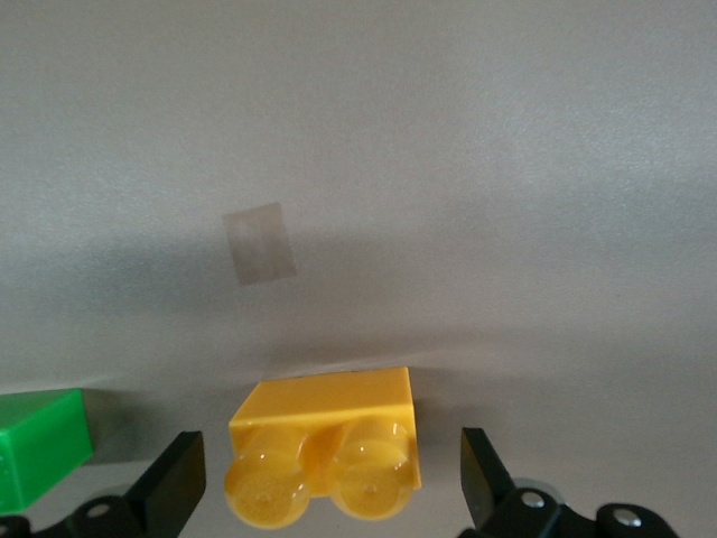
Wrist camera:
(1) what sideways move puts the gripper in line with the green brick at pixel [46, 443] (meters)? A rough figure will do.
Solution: left: 0.11 meters
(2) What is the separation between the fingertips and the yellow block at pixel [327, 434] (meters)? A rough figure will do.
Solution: 0.02 meters
